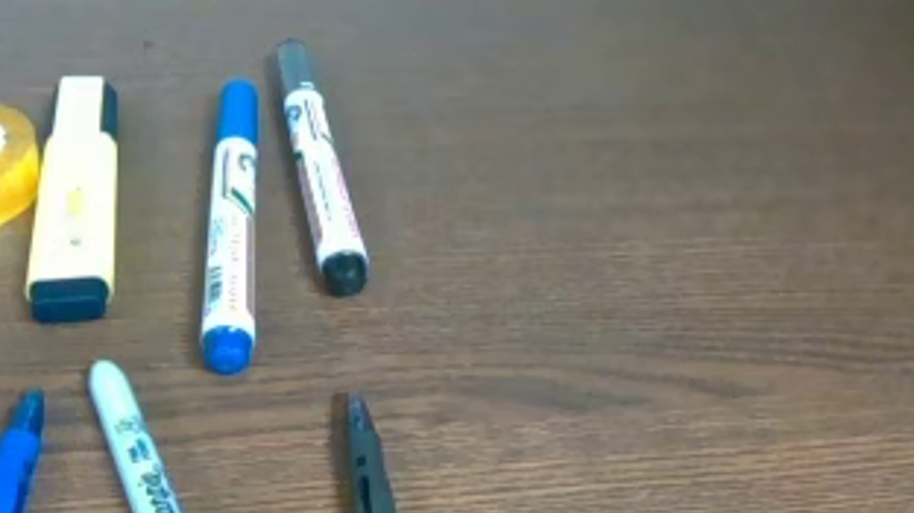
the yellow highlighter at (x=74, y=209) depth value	311 mm
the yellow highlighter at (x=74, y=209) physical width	25 mm
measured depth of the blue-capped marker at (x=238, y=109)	360 mm
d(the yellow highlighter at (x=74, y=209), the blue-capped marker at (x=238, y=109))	79 mm
